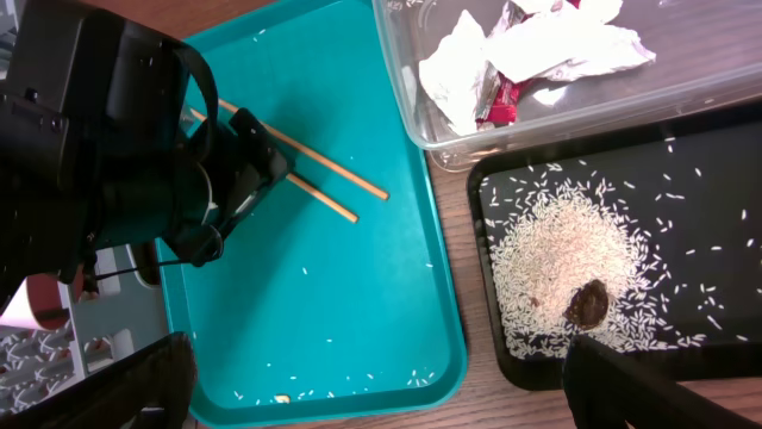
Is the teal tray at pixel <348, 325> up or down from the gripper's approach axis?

down

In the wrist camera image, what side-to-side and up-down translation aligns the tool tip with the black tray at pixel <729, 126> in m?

right by 0.273 m, up by 0.008 m

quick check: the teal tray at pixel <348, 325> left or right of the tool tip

left

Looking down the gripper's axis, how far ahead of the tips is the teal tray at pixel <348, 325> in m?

0.224 m

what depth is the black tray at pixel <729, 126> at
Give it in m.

0.299 m

